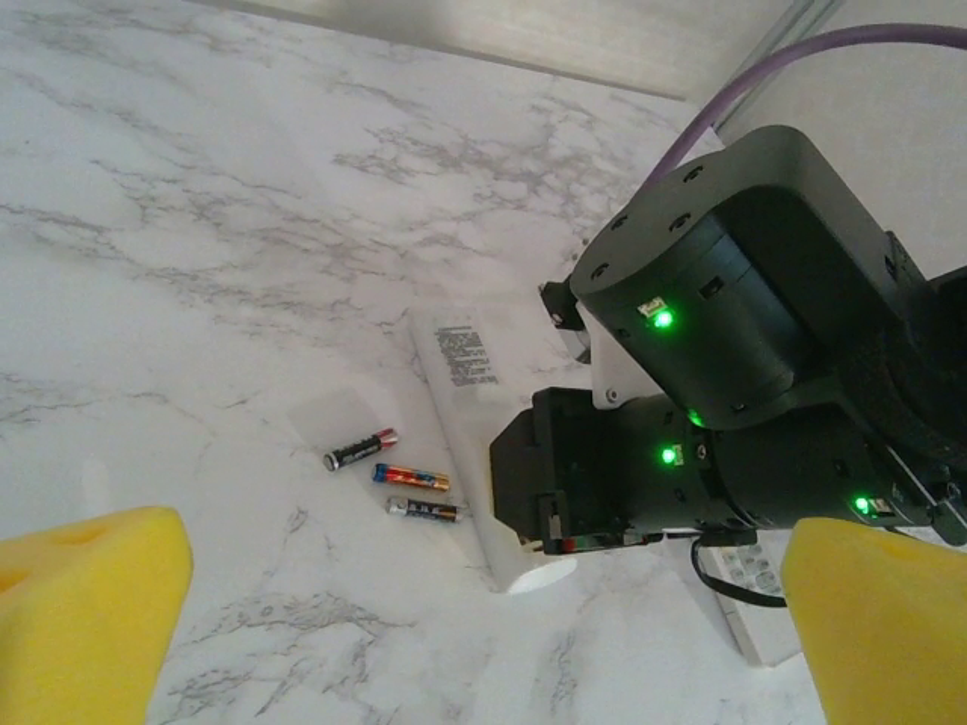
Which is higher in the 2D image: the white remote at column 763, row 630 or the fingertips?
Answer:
The fingertips
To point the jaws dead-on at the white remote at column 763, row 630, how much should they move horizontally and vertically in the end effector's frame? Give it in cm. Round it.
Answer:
Right 17 centimeters and down 26 centimeters
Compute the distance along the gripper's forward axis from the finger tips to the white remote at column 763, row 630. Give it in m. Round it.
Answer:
Roughly 0.17 meters
